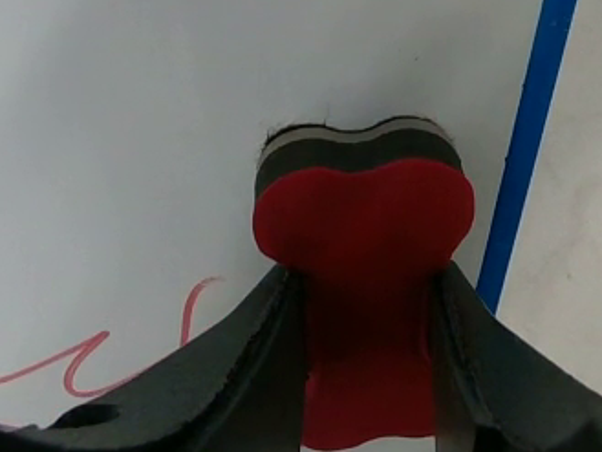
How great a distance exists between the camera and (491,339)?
3.90 inches

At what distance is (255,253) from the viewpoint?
0.151 m

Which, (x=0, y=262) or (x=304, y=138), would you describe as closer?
(x=304, y=138)

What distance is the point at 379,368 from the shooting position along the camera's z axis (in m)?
0.142

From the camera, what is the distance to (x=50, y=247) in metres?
0.151

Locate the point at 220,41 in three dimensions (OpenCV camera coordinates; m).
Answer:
(-0.013, -0.031, 0.123)

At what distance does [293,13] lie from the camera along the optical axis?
120 millimetres

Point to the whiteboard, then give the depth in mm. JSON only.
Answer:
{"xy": [92, 57], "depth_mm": 124}

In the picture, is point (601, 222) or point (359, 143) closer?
point (359, 143)

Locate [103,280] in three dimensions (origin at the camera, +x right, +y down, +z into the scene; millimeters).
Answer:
(-40, 11, 156)

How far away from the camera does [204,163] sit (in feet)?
0.454

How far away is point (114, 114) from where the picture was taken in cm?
13.1

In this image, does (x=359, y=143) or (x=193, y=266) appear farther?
(x=193, y=266)

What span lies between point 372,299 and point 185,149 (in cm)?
4.4

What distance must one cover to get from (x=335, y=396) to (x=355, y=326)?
0.017 metres

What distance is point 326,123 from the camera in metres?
0.133

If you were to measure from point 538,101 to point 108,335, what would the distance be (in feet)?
0.344

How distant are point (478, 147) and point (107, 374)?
0.100 meters
